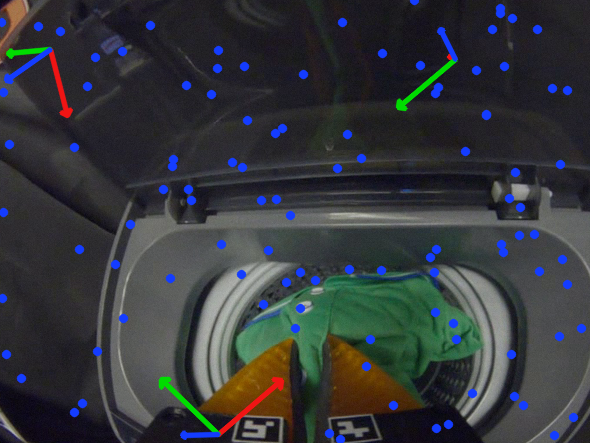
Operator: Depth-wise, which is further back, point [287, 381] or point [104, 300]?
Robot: Point [104, 300].
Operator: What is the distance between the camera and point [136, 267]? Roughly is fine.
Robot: ~9 in.
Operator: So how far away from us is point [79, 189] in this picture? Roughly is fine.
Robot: ~26 in.
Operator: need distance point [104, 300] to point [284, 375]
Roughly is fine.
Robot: ~9 in.
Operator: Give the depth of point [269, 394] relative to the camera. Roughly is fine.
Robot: ~3 in.
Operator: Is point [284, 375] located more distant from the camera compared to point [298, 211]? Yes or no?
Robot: No.
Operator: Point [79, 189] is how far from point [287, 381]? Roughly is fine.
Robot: ~35 in.
